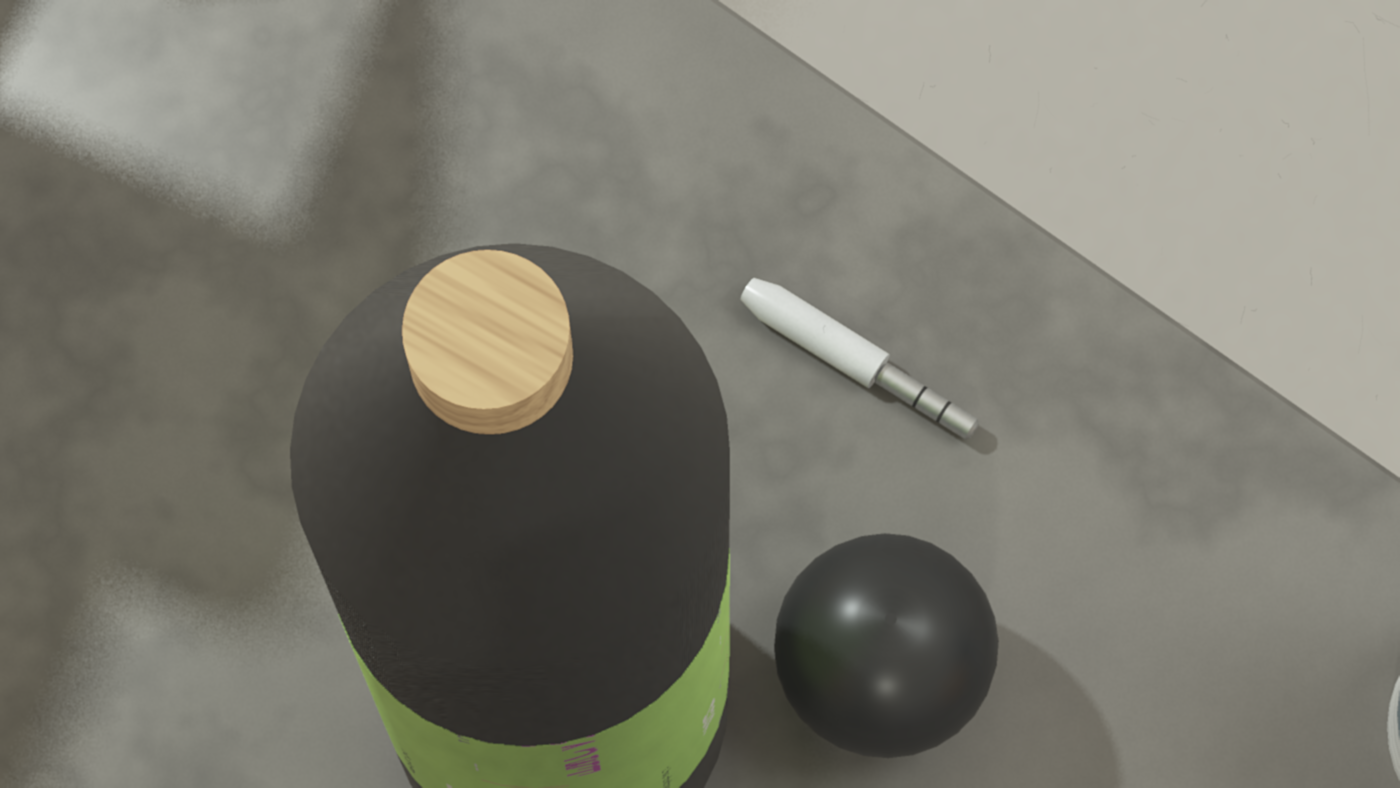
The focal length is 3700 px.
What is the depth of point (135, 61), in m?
1.015
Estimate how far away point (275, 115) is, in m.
1.010
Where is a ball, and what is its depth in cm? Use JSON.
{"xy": [886, 645], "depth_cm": 90.8}
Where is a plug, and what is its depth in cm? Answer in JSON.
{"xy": [849, 352], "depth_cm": 97.8}
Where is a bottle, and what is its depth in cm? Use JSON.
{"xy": [525, 521], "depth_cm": 69.8}
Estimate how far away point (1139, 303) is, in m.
0.993
